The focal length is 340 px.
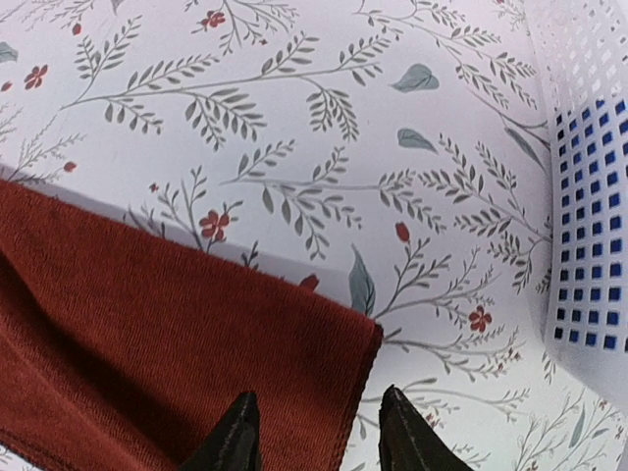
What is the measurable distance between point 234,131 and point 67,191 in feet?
0.281

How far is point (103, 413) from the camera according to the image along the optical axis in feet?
0.347

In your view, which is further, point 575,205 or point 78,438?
point 575,205

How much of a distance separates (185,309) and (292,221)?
0.193ft

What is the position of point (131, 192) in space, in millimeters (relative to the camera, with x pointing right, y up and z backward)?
(-81, 18, -132)

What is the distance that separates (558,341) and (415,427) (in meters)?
0.127

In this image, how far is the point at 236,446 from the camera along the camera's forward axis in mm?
64

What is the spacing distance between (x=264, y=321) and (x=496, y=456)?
0.162 m

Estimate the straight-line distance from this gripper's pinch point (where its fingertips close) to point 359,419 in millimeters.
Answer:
59

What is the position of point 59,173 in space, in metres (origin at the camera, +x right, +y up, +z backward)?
(-0.123, 0.029, -0.126)

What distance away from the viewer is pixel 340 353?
0.133 metres

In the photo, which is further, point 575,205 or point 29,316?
point 575,205

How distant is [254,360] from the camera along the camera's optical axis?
0.422 ft

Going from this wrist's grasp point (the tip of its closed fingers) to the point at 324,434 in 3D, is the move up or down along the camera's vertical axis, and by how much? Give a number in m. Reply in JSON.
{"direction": "down", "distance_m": 0.035}

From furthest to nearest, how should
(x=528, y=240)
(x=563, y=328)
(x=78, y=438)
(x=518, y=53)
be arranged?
(x=518, y=53)
(x=528, y=240)
(x=563, y=328)
(x=78, y=438)

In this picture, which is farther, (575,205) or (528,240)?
(528,240)

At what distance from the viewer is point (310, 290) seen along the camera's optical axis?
0.139 meters

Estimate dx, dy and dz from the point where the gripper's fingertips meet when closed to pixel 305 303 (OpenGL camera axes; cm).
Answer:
(-0.5, 2.4, -4.1)

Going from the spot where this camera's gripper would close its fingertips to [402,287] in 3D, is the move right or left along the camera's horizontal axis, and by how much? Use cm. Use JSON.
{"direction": "right", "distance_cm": 3.9}

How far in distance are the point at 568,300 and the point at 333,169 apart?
139mm

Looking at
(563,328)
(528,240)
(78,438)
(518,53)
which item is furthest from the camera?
(518,53)

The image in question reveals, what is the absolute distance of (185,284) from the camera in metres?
0.127

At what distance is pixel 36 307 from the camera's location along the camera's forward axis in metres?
0.111

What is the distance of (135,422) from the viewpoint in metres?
0.115

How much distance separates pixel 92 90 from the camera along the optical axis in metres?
0.133

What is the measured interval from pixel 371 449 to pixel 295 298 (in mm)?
86

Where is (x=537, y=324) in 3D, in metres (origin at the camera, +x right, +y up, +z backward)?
(0.131, -0.054, -0.163)
